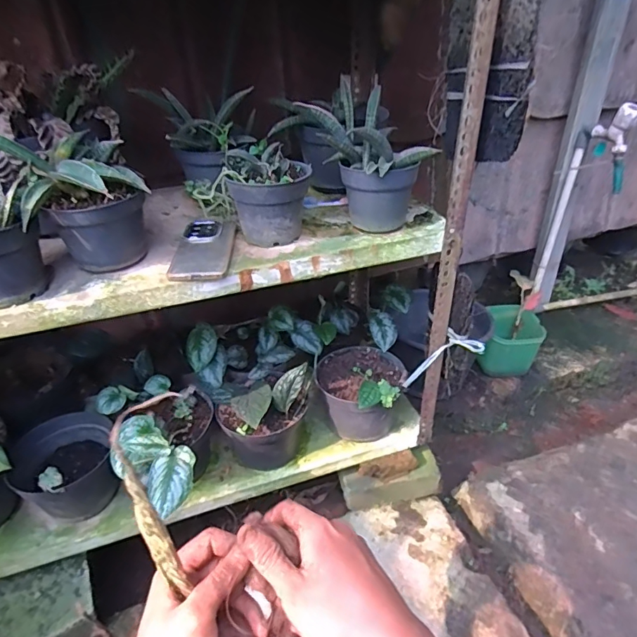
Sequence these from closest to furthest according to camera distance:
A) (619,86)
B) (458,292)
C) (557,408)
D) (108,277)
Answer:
(108,277)
(458,292)
(619,86)
(557,408)

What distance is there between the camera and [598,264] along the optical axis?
1.769m

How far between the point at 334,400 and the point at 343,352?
14.3 cm

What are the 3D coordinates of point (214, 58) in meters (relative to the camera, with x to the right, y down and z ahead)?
(-0.208, -0.522, 0.912)

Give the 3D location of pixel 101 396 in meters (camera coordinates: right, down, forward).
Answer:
(-0.385, 0.138, 0.809)

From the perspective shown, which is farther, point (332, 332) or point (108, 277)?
point (332, 332)

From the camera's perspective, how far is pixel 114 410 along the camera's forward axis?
0.801 meters

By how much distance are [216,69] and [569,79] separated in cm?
87.7

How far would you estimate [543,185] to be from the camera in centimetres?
132.2

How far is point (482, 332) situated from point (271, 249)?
0.708m

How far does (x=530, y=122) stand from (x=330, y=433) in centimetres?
96.9

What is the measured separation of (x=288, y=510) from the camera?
0.389m

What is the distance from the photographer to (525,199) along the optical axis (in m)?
1.333

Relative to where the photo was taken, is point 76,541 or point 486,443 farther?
point 486,443

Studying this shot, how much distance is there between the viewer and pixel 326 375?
0.944 meters

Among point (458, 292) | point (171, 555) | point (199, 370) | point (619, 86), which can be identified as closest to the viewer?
point (171, 555)

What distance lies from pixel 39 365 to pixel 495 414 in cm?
113.1

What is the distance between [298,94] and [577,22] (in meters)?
0.715

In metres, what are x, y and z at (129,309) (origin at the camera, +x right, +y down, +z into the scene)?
(-0.246, -0.012, 0.592)

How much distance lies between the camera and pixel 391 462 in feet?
3.033

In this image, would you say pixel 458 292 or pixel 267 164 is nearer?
pixel 267 164

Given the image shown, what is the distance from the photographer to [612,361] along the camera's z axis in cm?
137.2

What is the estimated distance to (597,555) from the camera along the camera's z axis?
88.8 centimetres
